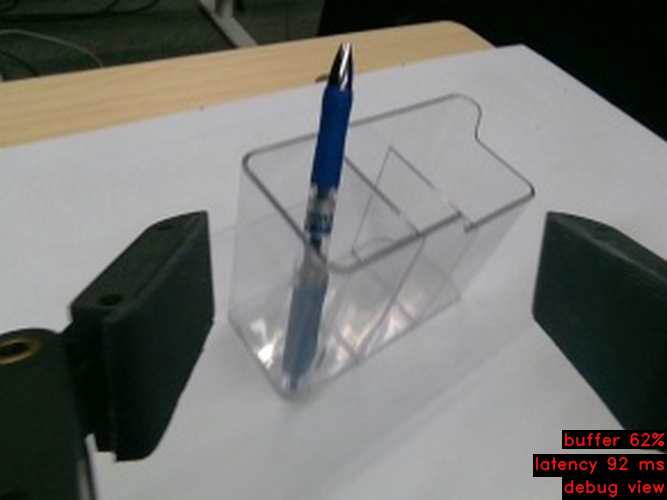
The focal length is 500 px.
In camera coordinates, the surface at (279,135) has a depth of thirty-six centimetres.
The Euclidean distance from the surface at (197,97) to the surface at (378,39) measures twenty-two centimetres.
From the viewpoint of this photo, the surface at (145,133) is thirty-three centimetres away.
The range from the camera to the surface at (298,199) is twenty-one centimetres.
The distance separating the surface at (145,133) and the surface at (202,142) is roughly four centimetres.
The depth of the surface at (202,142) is thirty-three centimetres.
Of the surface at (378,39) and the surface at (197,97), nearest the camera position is the surface at (197,97).
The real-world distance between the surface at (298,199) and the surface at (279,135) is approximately sixteen centimetres.
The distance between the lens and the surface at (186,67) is forty-two centimetres.
